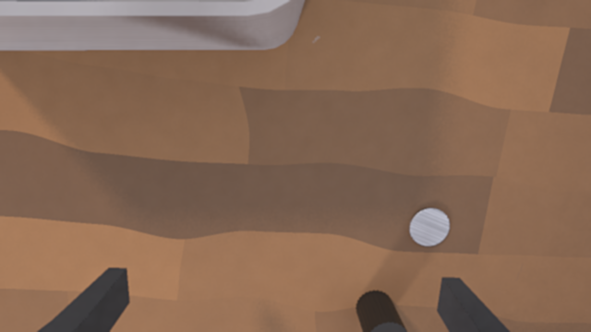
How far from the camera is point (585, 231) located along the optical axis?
174mm

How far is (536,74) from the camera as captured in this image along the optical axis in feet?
0.515

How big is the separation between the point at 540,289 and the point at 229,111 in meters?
0.168

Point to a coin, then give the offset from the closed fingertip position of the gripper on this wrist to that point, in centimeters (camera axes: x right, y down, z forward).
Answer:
[428,226], offset (6.3, -0.9, 5.9)

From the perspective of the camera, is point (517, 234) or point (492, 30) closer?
point (492, 30)

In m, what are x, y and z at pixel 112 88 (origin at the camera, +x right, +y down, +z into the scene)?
(-0.074, -0.031, 0.152)

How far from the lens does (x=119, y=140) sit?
6.16 inches

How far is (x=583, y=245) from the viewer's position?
0.577 feet

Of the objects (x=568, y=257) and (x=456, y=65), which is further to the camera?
(x=568, y=257)

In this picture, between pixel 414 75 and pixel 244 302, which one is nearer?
pixel 414 75

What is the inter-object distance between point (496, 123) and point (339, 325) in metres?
0.116

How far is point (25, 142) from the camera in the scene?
0.509 ft

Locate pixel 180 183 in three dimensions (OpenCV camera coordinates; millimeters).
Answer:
(-49, 8, 162)

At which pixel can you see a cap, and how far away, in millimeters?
(378, 313), 160 millimeters

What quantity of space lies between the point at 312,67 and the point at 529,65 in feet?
0.295

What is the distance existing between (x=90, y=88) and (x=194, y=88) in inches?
1.62

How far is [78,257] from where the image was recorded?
0.168 metres

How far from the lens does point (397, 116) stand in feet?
0.521

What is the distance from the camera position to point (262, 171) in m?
0.162
